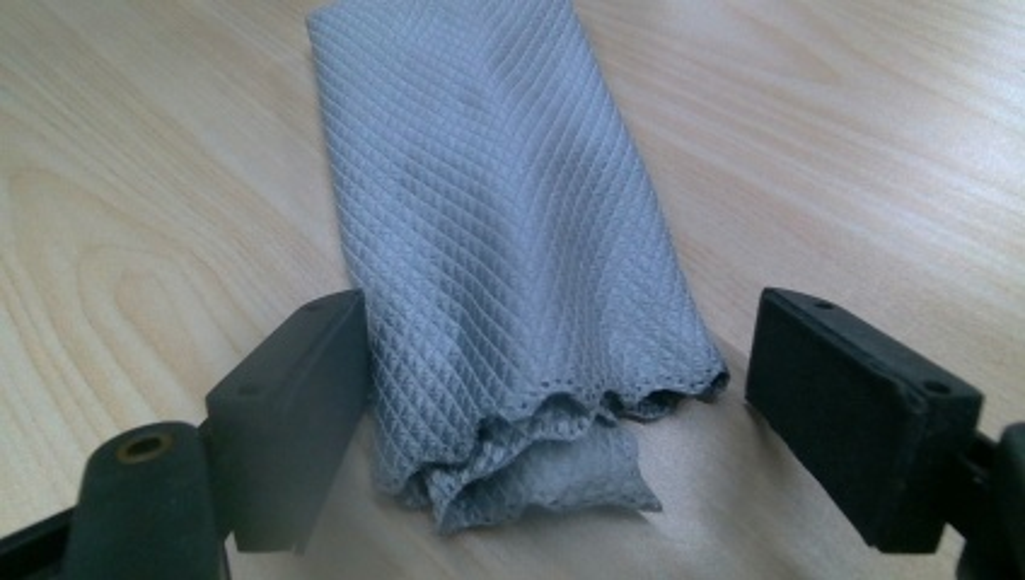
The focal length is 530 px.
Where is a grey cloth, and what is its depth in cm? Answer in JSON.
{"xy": [540, 337], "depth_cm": 8.4}
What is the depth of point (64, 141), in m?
0.140
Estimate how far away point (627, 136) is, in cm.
12.4
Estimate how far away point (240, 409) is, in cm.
5.8
